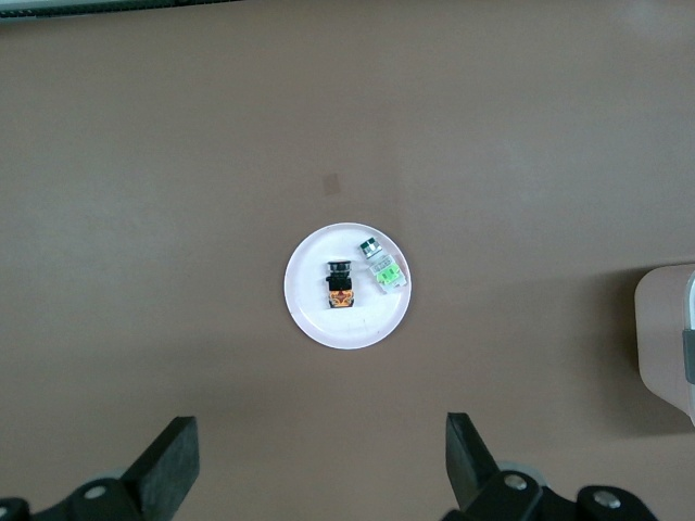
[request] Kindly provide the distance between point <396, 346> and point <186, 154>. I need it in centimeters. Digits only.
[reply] 42.4
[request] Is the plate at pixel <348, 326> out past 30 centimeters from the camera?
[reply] Yes.
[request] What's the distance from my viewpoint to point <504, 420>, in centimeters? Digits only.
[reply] 63.7
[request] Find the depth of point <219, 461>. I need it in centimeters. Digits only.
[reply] 64.1
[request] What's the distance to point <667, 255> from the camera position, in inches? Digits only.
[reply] 24.6
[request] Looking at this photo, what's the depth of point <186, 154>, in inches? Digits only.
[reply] 24.4
